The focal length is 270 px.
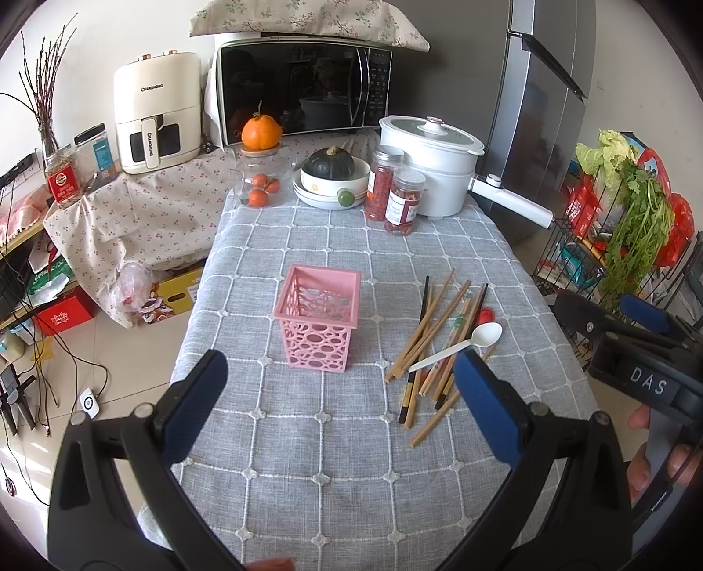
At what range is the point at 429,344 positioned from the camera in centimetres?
34.1

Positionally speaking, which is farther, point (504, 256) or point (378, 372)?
point (504, 256)

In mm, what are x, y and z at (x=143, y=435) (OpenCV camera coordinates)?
(-56, 46, 52)

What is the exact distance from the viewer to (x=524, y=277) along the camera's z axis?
444 millimetres

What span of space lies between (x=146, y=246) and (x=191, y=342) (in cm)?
43.2

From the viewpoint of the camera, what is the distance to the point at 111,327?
0.634 meters

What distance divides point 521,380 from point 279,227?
48.7 centimetres

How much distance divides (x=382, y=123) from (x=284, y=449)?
0.581m

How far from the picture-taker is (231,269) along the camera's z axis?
1.359ft

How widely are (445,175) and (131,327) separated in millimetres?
946

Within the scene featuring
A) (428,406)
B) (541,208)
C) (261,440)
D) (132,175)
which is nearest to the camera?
(261,440)

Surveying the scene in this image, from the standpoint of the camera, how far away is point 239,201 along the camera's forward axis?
554 mm

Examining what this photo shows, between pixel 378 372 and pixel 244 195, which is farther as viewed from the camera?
pixel 244 195

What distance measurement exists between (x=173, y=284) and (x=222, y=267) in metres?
0.351

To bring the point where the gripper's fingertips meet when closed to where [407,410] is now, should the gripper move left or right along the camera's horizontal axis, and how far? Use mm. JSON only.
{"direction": "right", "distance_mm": 75}

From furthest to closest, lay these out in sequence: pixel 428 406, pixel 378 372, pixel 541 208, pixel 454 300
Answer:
pixel 541 208, pixel 454 300, pixel 378 372, pixel 428 406

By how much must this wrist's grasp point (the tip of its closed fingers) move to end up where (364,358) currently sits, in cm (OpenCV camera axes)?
(3.1, 6.7, 19.3)

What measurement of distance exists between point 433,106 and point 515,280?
1.995 ft

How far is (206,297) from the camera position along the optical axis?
1.219 ft

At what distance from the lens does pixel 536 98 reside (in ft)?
1.543

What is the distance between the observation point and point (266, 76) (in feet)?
1.515

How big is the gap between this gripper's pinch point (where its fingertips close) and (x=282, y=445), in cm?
18.5

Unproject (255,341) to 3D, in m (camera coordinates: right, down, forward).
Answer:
(-0.108, 0.085, 0.330)

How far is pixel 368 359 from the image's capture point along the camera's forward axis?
1.055 feet

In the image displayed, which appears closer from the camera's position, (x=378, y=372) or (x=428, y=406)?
(x=428, y=406)

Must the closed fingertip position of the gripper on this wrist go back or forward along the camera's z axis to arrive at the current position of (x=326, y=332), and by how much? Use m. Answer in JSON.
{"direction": "forward", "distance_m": 0.122}

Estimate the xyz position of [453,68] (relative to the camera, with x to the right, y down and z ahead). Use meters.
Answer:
(0.335, -0.612, 0.569)
